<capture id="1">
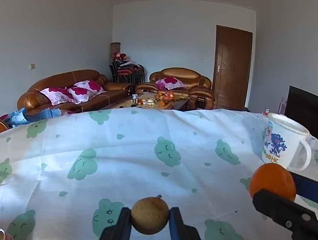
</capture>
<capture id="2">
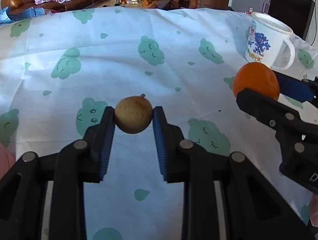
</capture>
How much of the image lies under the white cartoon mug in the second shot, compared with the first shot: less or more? more
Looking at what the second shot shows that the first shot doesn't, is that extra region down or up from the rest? down
